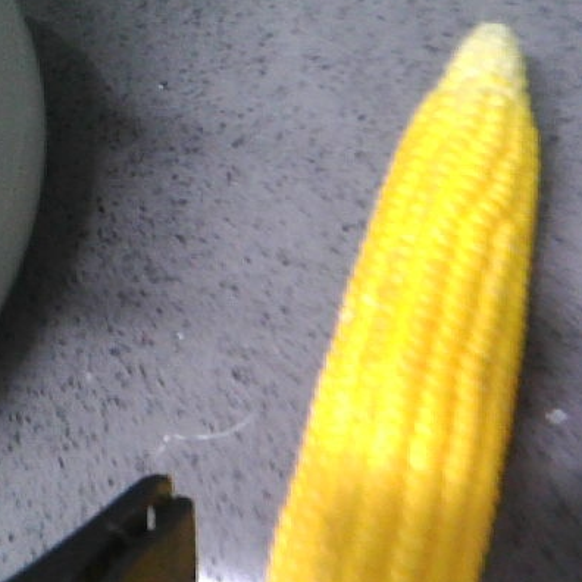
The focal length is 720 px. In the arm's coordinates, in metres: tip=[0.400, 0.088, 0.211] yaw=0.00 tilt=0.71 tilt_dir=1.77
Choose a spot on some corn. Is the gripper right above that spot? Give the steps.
Corn: at (385, 518)
Going straight down, the gripper lands at: (445, 539)
Error right in the picture ≈ -0.014 m
Error up in the picture ≈ 0.005 m
Picture right, in the arm's axes = (cos(yaw), sin(yaw)) = (cos(0.00), sin(0.00)) = (1.000, 0.000)
Picture up, in the arm's axes = (-sin(yaw), cos(yaw)) = (0.000, 1.000)
Move = error right × picture right + error up × picture up = -0.014 × (1.000, 0.000) + 0.005 × (0.000, 1.000) = (-0.014, 0.005) m
Target = tip + move = (0.400, 0.088) + (-0.014, 0.005) = (0.386, 0.093) m
Length of the move = √((-0.014)² + 0.005²) = 0.015 m
Lined up (within 0.02 m)? 0.015 < 0.02, so yes
